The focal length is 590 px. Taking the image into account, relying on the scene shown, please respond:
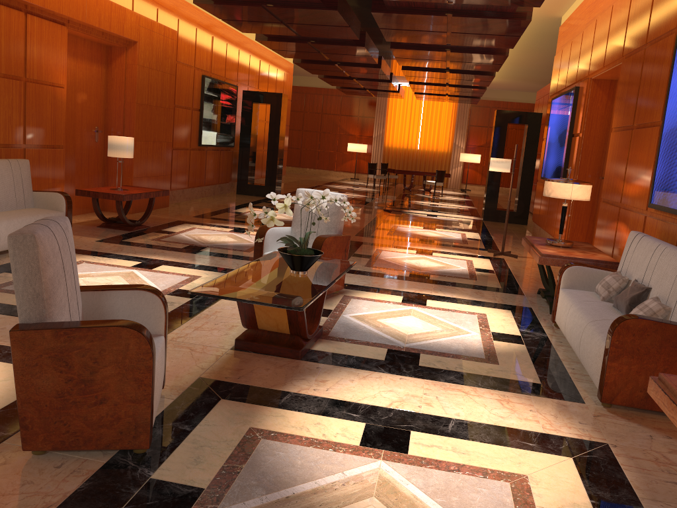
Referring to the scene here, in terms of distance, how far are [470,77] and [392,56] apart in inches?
167

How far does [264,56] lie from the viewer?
52.0 feet

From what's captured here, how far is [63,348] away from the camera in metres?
2.43

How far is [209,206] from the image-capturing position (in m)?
11.6

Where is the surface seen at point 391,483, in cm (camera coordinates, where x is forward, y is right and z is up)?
(255, 23, -110)

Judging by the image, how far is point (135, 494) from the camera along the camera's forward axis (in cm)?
232

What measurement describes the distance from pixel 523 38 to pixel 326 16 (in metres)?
6.58

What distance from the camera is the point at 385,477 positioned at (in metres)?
2.59

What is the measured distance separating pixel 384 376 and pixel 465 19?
19.6 feet

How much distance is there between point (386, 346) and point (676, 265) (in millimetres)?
2012

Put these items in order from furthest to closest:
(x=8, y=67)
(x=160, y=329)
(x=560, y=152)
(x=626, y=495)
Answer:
(x=560, y=152), (x=8, y=67), (x=160, y=329), (x=626, y=495)

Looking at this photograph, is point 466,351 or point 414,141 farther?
point 414,141

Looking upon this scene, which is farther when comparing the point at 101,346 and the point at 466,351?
the point at 466,351

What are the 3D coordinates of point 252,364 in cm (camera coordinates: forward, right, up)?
(375, -55, -85)

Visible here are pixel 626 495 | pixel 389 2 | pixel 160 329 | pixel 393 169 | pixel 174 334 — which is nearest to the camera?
pixel 626 495

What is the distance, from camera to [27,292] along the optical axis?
2.45 meters

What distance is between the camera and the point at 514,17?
25.8ft

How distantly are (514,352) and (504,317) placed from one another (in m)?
1.00

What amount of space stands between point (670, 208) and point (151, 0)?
855cm

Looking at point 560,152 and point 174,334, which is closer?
point 174,334

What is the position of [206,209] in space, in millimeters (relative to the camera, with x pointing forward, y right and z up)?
(11044, -2487, 400)

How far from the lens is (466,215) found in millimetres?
14070

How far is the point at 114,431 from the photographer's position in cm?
252
